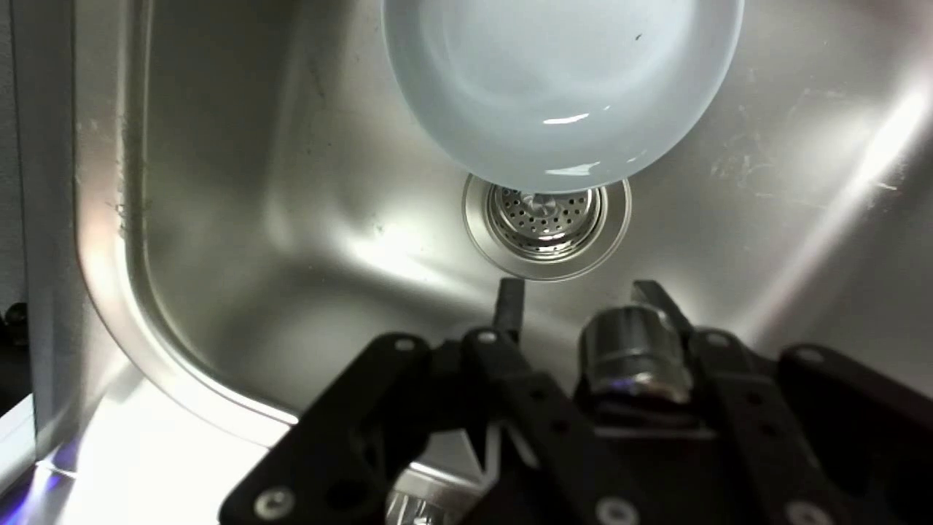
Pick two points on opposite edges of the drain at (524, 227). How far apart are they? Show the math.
Physical size ≈ 11.8 cm
Edges: (467, 226), (624, 231)
Size in pixels = √((624 − 467)² + (231 − 226)²) = 157 px
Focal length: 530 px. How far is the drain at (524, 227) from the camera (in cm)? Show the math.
Depth = focal length × physical size / size in pixels = 530 × 11.8 / 157 = 39.8 cm
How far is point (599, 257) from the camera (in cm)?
41.1
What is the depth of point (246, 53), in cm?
30.3
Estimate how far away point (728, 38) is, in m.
0.275
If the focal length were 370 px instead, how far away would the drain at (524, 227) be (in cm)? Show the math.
Depth = focal length × physical size / size in pixels = 370 × 11.8 / 157 = 27.8 cm
